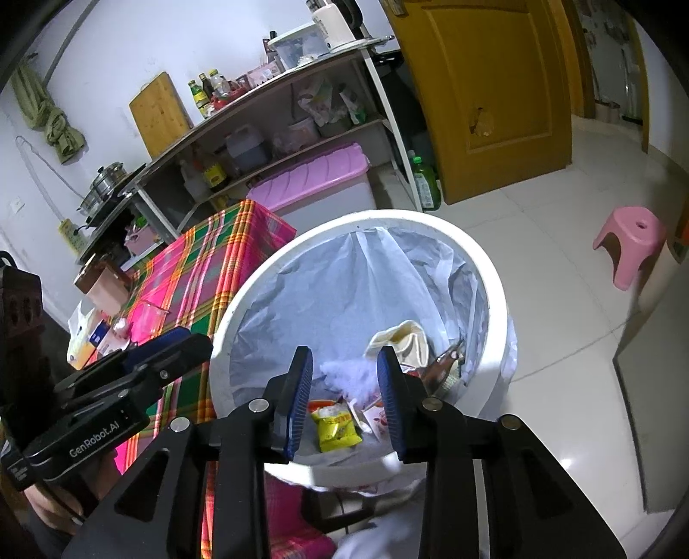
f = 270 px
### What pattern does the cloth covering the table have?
A multicoloured plaid pattern

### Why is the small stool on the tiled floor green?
The small stool on the floor is pink, not green.

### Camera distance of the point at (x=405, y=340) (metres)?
0.250

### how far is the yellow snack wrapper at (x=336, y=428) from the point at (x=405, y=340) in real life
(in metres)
0.111

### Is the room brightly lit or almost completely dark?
Brightly lit

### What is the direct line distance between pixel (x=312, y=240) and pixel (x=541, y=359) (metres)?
0.649

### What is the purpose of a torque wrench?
A torque wrench tightens a fastener to a specified torque.

